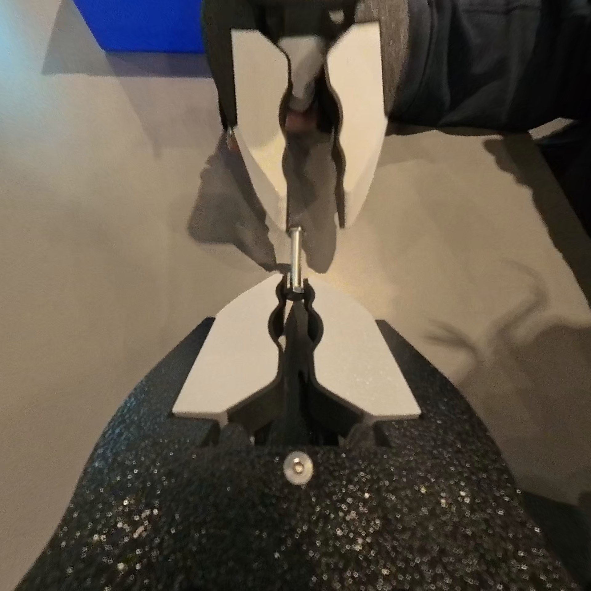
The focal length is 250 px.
- I'm trying to figure out if the beige table near (80, 223) or the blue bin near (144, 25) is closer to the camera. Which?
= beige table
- Guess how far point (333, 73) is from the lens. [centimetres]
= 11.9
- Point (181, 371) or point (273, 228), farther from camera?
= point (273, 228)
